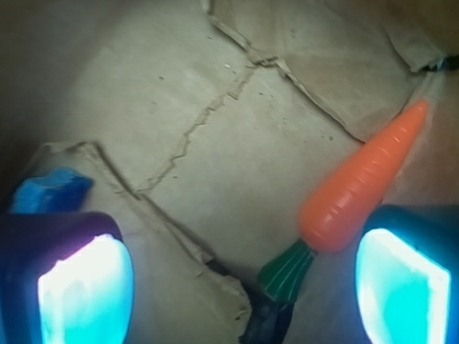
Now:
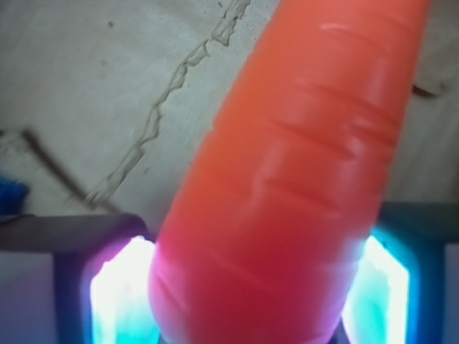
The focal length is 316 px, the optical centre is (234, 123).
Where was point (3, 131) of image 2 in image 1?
[84, 142]
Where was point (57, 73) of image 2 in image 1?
[122, 107]
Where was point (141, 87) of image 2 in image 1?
[178, 121]
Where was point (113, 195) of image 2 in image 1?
[151, 192]
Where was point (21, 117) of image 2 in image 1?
[92, 134]
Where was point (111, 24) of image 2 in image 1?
[161, 78]
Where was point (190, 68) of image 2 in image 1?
[211, 112]
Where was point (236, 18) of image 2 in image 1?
[244, 82]
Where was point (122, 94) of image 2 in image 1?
[164, 125]
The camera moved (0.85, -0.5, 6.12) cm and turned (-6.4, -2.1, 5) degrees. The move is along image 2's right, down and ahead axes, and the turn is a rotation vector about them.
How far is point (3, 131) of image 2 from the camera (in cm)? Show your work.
Same point in image 1: (84, 142)
Lens distortion: too large to triangulate
Estimated depth ~ 11.0 cm
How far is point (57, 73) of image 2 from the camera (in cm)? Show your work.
Same point in image 1: (122, 107)
Lens distortion: small
Without the rotation = (122, 107) rotated by (6.4, 2.1, -5) degrees = (131, 81)
Disparity in x = 131 - 57 = 74 px
Pixels from centre = 131 - 234 = -103 px
Depth = (focal length * move right - pixels from centre * move ahead) / disparity = (316 * 0.85 - (-103) * 6.12) / 74 = (268.6 - (-630.36)) / 74 = 898.96 / 74 = 12.1 cm
